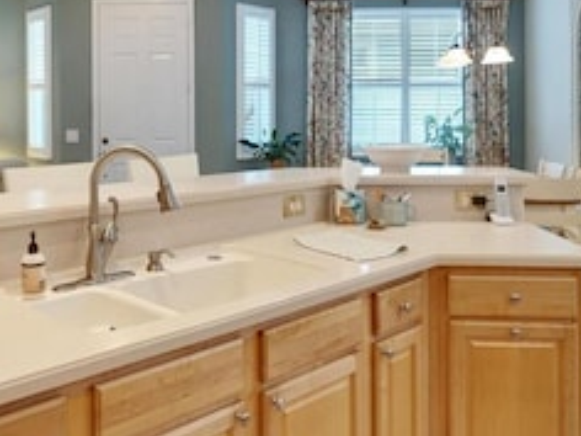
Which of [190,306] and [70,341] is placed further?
[190,306]

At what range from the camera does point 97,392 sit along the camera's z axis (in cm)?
130

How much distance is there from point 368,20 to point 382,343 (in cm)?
511

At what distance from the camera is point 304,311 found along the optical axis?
5.72 ft

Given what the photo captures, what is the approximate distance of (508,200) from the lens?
9.16ft

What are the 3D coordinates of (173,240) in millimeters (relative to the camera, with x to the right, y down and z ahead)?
(-408, 61, 2155)

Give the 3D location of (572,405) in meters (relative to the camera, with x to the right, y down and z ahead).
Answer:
(0.88, 0.56, 2.23)

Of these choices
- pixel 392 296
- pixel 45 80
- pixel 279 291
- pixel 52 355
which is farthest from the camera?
pixel 45 80

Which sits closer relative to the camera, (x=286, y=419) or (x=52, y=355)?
(x=52, y=355)

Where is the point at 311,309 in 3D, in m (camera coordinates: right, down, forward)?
(0.05, 0.22, 1.76)

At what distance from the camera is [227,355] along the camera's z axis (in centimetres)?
155

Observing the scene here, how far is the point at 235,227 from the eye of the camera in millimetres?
2365

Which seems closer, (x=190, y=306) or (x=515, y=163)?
(x=190, y=306)

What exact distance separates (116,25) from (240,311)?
15.6 feet

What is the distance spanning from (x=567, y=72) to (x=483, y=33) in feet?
3.44

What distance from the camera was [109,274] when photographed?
5.99ft

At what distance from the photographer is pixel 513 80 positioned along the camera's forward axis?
6.56 metres

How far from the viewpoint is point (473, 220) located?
9.23 feet

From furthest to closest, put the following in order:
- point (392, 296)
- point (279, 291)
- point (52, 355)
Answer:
point (392, 296)
point (279, 291)
point (52, 355)

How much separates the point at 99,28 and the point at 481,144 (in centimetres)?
402

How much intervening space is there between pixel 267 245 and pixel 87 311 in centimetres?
76

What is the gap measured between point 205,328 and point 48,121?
5.08 m

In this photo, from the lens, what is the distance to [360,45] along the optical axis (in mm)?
6483
